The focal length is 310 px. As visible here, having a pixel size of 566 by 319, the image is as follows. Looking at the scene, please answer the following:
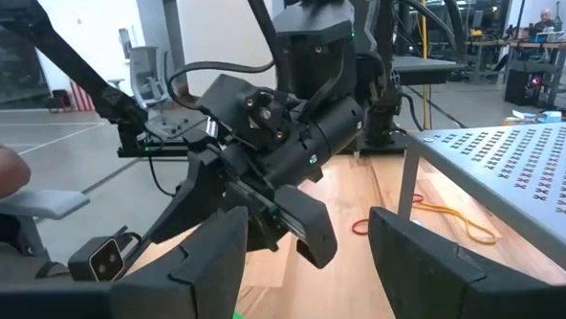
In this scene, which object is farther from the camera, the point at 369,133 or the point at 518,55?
the point at 518,55

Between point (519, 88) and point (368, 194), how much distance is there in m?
4.67

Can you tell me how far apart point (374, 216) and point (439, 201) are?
44.5cm

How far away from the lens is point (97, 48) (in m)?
4.00

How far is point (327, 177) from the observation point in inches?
23.50

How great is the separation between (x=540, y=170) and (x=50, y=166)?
3.72 metres

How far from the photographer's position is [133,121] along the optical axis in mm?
757

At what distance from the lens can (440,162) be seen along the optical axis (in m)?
0.26

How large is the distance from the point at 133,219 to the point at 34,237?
4.166 feet

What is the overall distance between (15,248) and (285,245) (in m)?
0.82

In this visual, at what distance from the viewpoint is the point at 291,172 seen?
0.24m

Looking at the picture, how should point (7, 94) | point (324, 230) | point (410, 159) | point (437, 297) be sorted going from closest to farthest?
point (437, 297)
point (324, 230)
point (410, 159)
point (7, 94)

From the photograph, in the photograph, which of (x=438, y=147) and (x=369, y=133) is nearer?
(x=438, y=147)

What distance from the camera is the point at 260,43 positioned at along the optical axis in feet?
1.65

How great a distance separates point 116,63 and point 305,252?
466.0 centimetres

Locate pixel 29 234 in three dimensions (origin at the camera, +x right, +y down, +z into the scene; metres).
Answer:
(-0.682, 0.200, 0.825)

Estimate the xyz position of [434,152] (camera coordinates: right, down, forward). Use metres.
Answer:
(0.132, -0.006, 0.269)

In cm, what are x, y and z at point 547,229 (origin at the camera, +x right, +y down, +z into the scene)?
(13.8, 3.6, 15.9)

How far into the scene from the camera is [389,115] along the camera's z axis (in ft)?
2.18

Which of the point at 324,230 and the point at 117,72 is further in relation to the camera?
the point at 117,72

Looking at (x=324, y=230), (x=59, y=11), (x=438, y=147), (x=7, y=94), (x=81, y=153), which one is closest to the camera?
(x=324, y=230)

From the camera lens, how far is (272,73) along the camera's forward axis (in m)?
0.54

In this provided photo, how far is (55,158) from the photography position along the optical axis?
3206 millimetres
